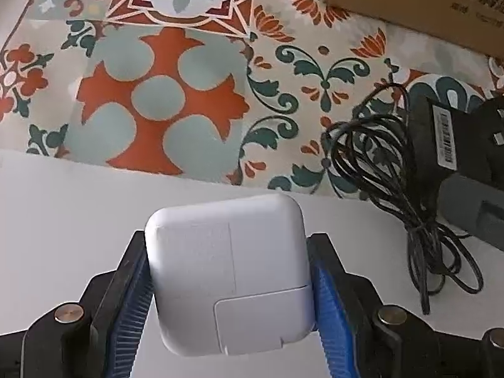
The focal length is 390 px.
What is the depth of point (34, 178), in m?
0.179
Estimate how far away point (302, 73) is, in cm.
21.9
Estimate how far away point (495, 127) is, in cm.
18.9
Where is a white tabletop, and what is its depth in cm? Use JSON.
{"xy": [34, 220], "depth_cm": 17.0}
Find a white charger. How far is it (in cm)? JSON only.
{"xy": [229, 274], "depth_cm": 9.8}
